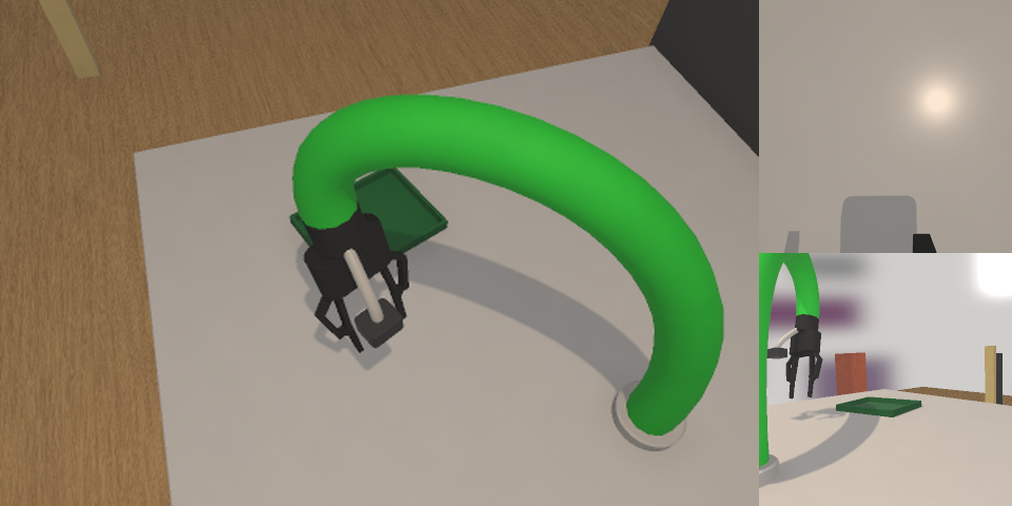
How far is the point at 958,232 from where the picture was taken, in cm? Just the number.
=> 15.3
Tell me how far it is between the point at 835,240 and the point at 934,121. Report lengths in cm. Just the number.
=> 10.3
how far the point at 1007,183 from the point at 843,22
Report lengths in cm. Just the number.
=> 15.9
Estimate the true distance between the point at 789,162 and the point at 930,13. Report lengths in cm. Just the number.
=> 14.5
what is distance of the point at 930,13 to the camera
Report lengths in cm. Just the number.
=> 17.2
